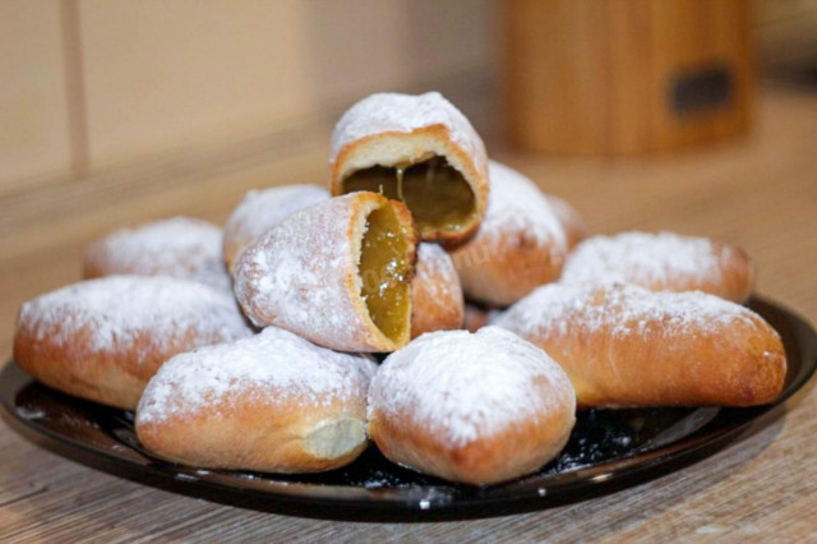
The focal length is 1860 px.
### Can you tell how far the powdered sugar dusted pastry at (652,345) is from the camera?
about 62.9 cm

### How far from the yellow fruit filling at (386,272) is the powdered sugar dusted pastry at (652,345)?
about 9.4 cm

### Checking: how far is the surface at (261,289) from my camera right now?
about 62.5 cm

